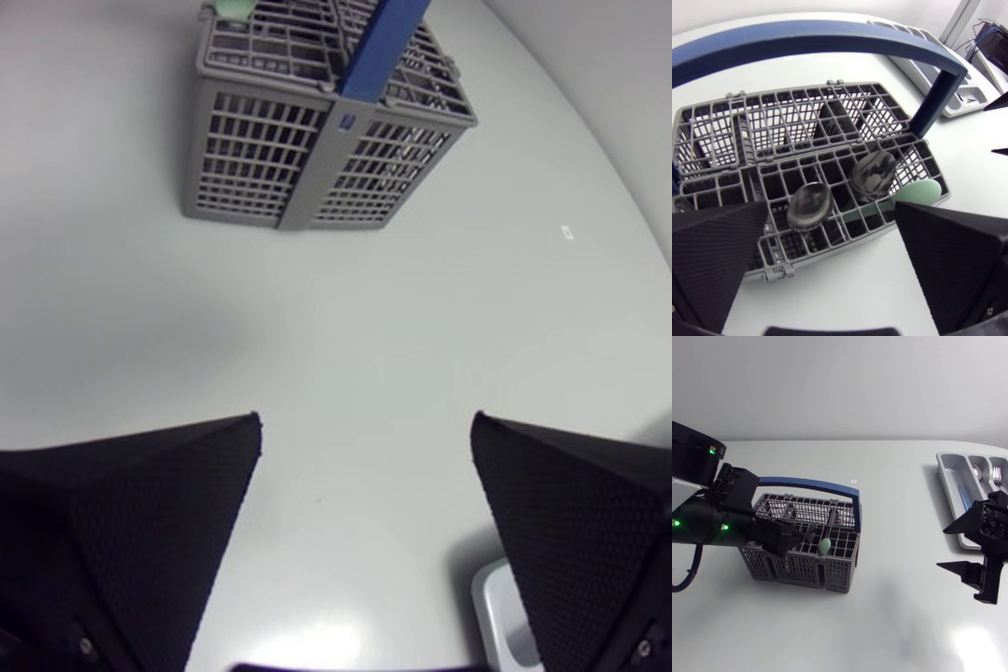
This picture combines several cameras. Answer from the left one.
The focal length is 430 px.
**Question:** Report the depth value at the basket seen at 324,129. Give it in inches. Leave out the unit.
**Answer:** 7.3

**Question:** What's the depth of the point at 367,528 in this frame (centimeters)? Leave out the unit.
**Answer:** 22.2

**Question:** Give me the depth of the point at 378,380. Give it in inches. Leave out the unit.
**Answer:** 10.2

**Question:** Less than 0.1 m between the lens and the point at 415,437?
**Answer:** No.

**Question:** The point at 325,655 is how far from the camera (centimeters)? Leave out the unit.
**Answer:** 18.5

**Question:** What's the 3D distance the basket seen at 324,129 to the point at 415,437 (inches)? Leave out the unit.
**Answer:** 7.2

